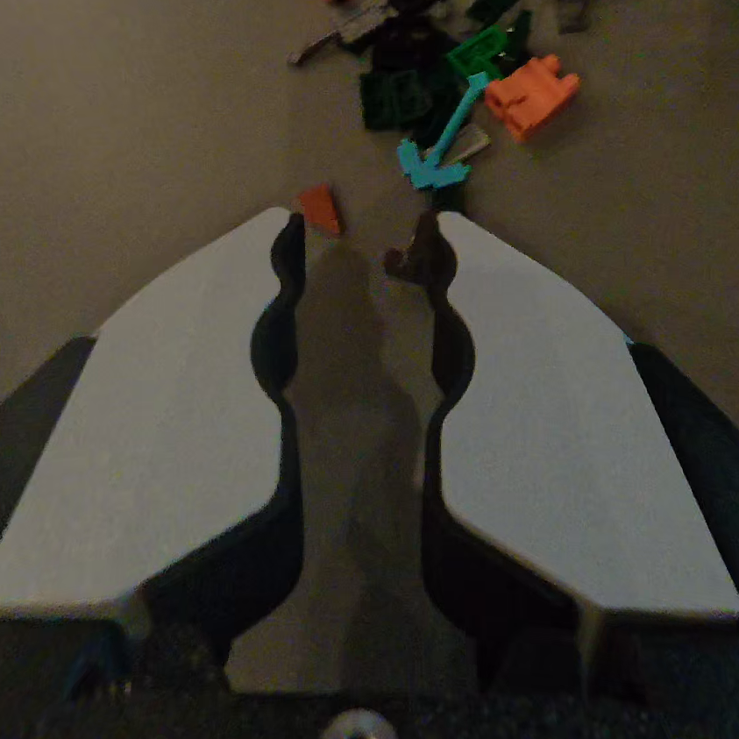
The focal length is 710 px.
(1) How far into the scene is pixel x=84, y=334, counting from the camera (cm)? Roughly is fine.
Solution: Around 18 cm.
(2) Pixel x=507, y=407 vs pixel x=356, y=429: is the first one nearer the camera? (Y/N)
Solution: Y.
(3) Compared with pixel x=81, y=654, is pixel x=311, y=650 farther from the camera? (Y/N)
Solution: Y.
